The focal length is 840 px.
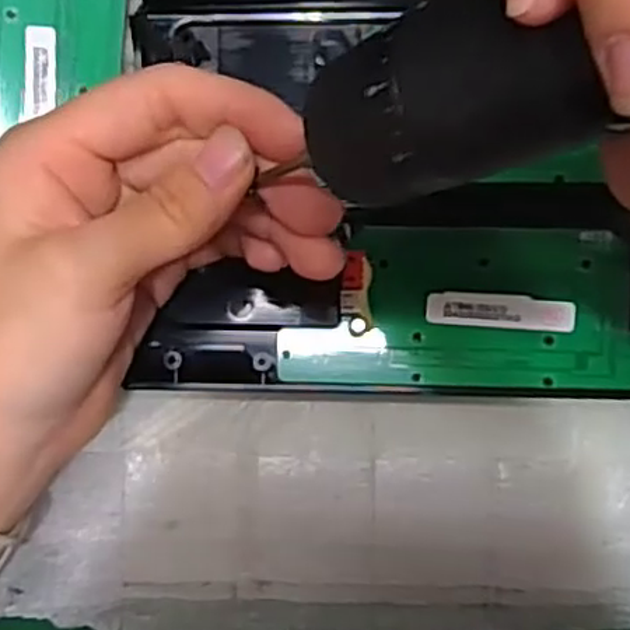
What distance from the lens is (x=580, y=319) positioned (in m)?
0.294

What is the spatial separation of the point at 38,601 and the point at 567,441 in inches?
7.95

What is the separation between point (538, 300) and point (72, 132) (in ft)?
0.536

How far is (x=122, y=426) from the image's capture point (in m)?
0.299

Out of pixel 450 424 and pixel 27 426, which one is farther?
pixel 450 424

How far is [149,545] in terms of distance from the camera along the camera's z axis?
0.982 feet

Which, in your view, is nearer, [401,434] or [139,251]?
[139,251]

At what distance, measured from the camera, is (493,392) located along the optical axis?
293mm

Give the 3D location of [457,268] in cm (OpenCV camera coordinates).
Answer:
(4.8, -1.5, 29.6)

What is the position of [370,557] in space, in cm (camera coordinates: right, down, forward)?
(2.0, 8.8, 30.0)

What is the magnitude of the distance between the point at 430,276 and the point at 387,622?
12.7 cm

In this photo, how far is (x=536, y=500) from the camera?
0.993ft

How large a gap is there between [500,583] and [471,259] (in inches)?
4.56

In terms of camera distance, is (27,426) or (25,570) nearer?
(27,426)

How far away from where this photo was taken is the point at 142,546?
0.299 meters

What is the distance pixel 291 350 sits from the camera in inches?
11.52

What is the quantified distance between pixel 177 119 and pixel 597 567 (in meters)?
0.211

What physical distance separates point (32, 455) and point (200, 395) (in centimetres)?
8.1

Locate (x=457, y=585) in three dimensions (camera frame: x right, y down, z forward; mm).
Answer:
(51, 98, 301)

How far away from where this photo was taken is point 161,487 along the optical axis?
29.9cm

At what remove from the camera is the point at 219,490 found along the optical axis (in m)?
0.301
